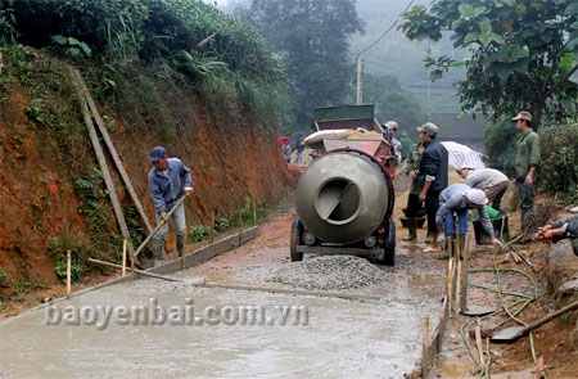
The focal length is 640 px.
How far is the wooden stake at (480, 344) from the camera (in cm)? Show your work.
Endpoints: (477, 320), (482, 367)
Real span ≈ 37.6 cm
Span in pixels = sqrt((482 - 477)^2 + (367 - 320)^2) = 47 px
Distance from the camera = focal length * real span / span in pixels = 640 * 37.6 / 47 = 512.0 cm
